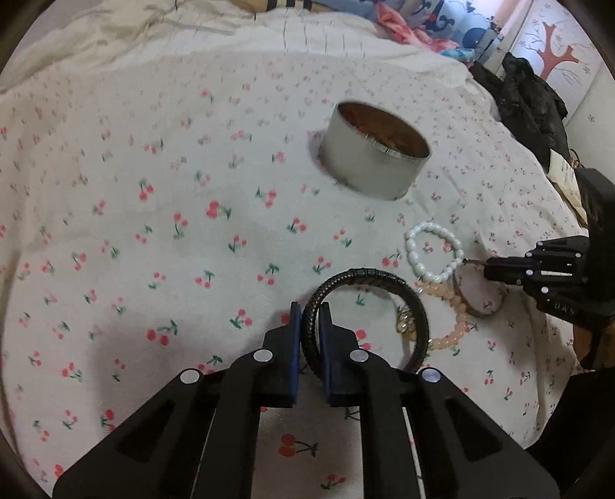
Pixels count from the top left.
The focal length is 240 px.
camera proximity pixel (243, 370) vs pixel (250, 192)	pixel (243, 370)
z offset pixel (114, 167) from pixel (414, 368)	2 cm
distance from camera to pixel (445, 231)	19 cm
